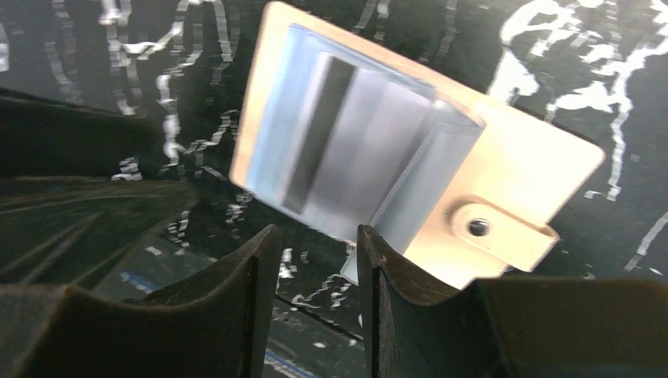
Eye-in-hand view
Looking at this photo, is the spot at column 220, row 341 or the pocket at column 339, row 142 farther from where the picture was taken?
pocket at column 339, row 142
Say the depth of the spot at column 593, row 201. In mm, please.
152
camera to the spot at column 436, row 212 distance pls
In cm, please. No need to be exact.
17
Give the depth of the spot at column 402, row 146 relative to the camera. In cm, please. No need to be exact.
16
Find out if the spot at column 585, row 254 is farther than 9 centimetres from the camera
Yep
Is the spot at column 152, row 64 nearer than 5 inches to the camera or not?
Nope
